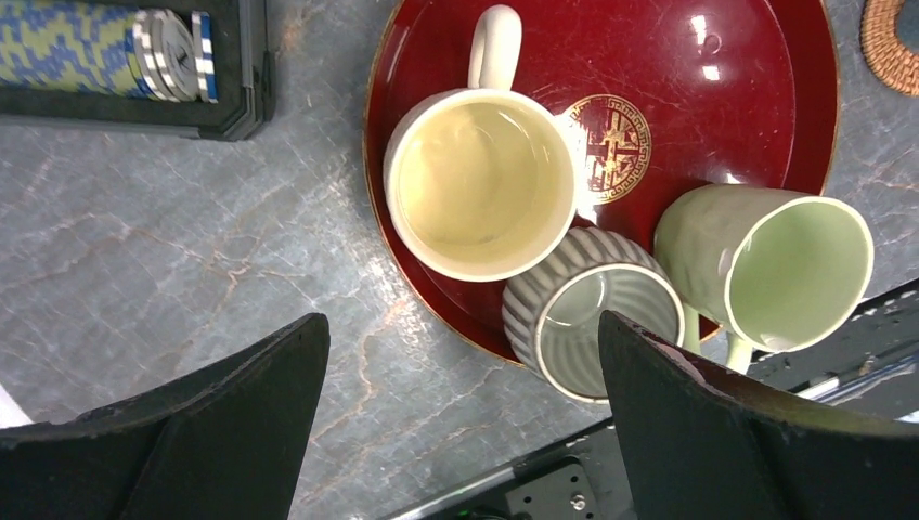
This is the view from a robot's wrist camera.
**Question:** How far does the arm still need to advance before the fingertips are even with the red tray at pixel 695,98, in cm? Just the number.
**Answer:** 19.6

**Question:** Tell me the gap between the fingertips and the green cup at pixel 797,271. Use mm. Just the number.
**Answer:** 245

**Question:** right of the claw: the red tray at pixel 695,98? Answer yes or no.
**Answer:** yes

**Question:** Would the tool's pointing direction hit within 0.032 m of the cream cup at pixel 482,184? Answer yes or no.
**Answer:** no

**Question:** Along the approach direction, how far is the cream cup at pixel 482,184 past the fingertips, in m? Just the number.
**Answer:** 0.146

